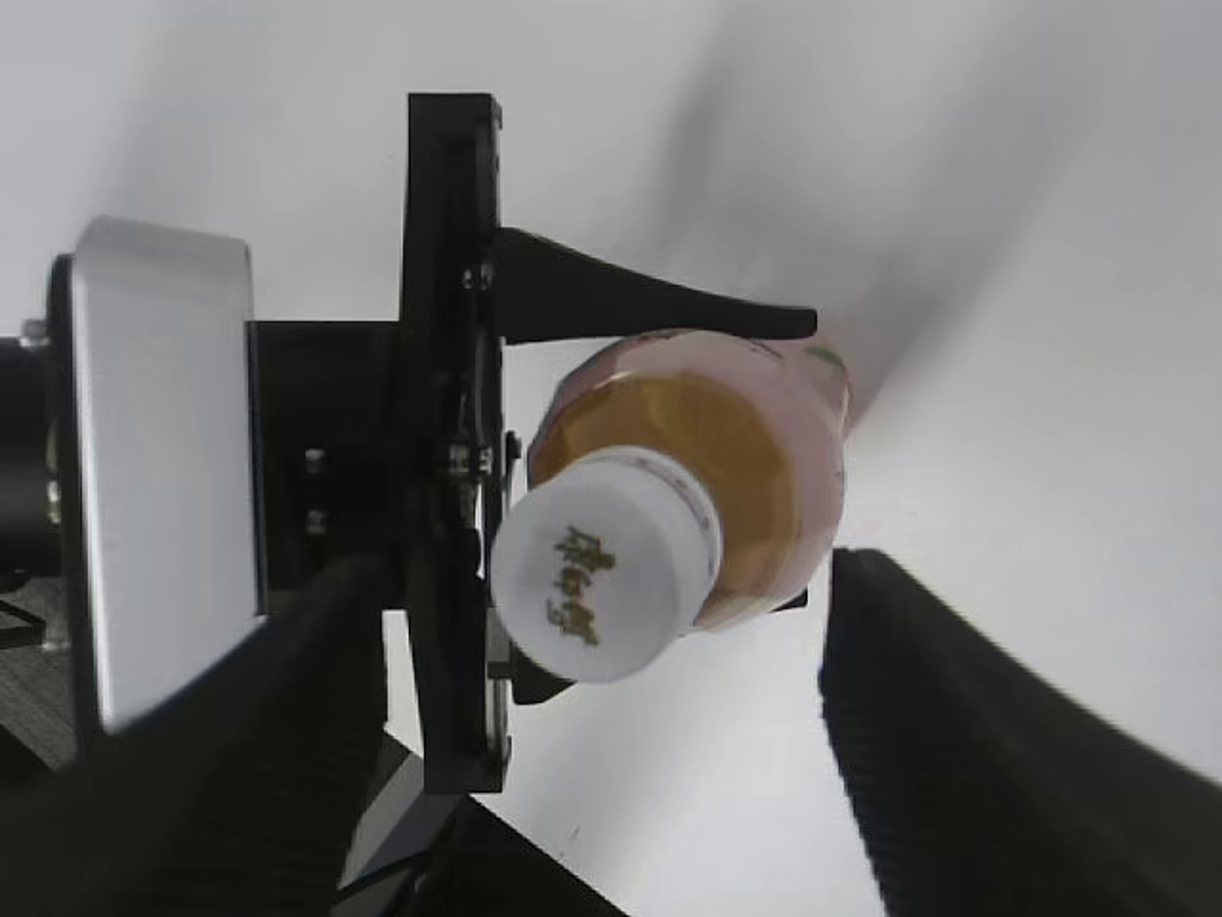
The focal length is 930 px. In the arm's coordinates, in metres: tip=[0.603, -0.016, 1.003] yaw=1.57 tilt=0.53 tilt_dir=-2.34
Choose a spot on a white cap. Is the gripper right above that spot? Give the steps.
White cap: pixel (608, 553)
Spot straight below the gripper: (606, 620)
Gap right in the picture ≈ 0.001 m
Gap up in the picture ≈ 0.010 m
Picture right, in the arm's axes = (cos(yaw), sin(yaw)) = (cos(1.57), sin(1.57)) = (0.001, 1.000)
Picture up, in the arm's axes = (-sin(yaw), cos(yaw)) = (-1.000, 0.001)
Move = gap right × picture right + gap up × picture up = 0.001 × (0.001, 1.000) + 0.010 × (-1.000, 0.001) = (-0.010, 0.001) m
Goal = tip + move = (0.603, -0.016) + (-0.010, 0.001) = (0.593, -0.015) m
Distance to move = √((-0.010)² + 0.001²) = 0.010 m
Lined up (within 0.02 m)? 0.010 < 0.02, so yes
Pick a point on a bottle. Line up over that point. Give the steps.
Bottle: pixel (680, 507)
Spot straight below the gripper: (606, 620)
Gap right in the picture ≈ 0.008 m
Gap up in the picture ≈ 0.014 m
Picture right, in the arm's axes = (cos(yaw), sin(yaw)) = (cos(1.57), sin(1.57)) = (0.001, 1.000)
Picture up, in the arm's axes = (-sin(yaw), cos(yaw)) = (-1.000, 0.001)
Move = gap right × picture right + gap up × picture up = 0.008 × (0.001, 1.000) + 0.014 × (-1.000, 0.001) = (-0.014, 0.008) m
Goal = tip + move = (0.603, -0.016) + (-0.014, 0.008) = (0.589, -0.008) m
Distance to move = √((-0.014)² + 0.008²) = 0.016 m
Lined up before the move (within 0.02 m)? 0.016 < 0.02, so yes
